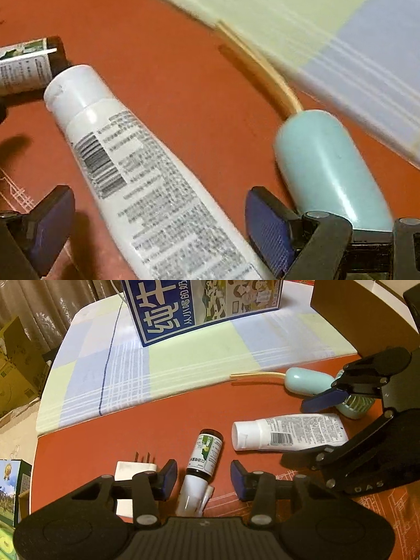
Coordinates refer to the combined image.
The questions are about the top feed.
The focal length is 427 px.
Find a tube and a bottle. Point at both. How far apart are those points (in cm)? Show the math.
Tube: pixel (115, 149), depth ≈ 16.6 cm
Bottle: pixel (16, 66), depth ≈ 19.3 cm
Gap across the image ≈ 6.1 cm
Depth gap = 19.3 - 16.6 = 2.7 cm
Total distance = √(gap across the image² + depth gap²) = √(6.1² + 2.7²) = 6.7 cm
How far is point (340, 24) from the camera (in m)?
0.23
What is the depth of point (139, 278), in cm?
15.0
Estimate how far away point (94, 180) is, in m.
0.16
